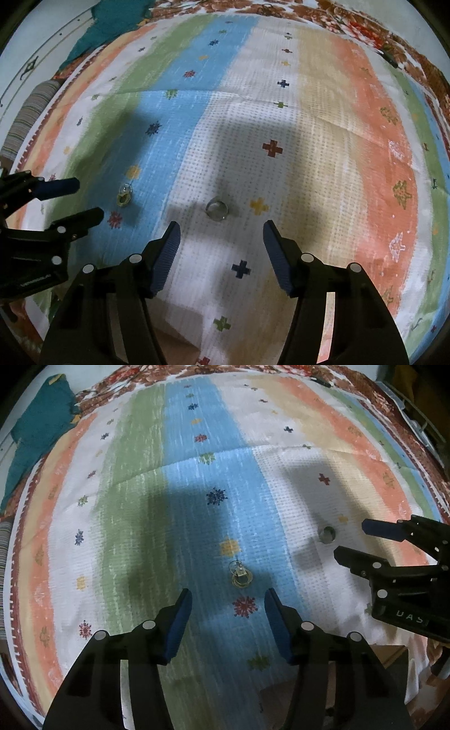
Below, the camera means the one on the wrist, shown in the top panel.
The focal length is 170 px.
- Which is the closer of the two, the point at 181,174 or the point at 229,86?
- The point at 181,174.
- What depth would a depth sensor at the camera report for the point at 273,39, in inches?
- About 9.8in.
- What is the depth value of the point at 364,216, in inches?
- About 5.2in.
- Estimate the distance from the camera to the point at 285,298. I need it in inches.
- About 4.7in.
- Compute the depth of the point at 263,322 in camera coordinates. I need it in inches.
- About 4.4in.
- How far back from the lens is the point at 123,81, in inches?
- About 9.6in.
